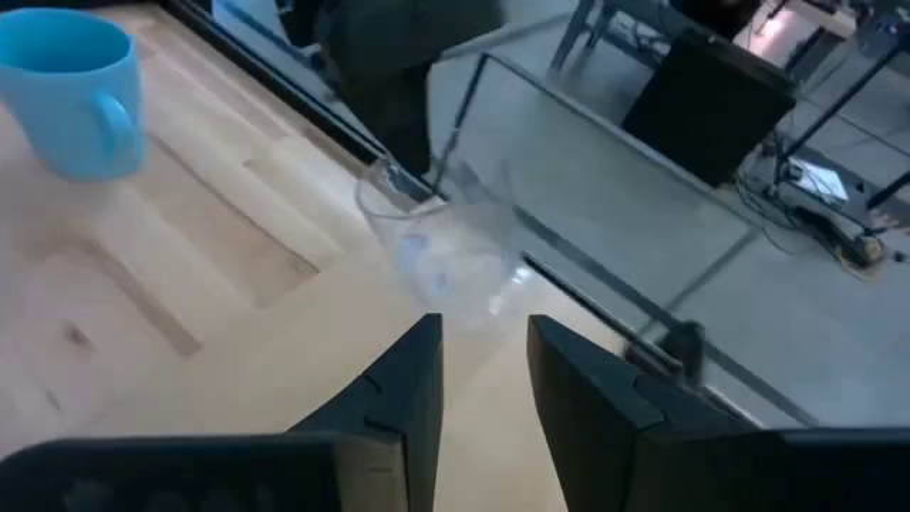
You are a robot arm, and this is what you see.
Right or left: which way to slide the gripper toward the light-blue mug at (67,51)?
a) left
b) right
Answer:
a
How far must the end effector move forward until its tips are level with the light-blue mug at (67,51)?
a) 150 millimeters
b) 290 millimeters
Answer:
b
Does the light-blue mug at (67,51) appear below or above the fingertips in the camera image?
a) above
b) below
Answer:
a
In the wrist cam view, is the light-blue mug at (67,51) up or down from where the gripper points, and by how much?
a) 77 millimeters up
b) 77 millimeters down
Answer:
a
